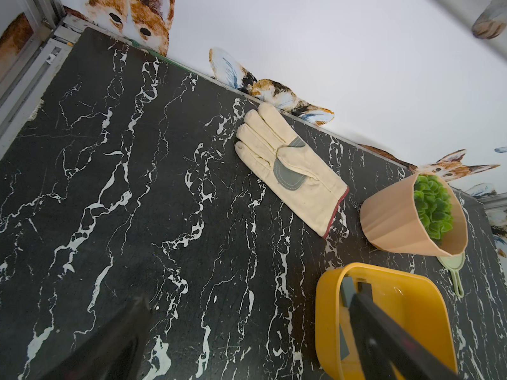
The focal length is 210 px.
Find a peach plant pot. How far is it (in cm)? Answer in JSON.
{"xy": [393, 228], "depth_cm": 36.7}
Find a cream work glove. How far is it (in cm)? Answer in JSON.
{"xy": [272, 151], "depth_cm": 39.8}
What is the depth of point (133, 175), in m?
0.303
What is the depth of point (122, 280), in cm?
26.2
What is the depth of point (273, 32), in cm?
34.5
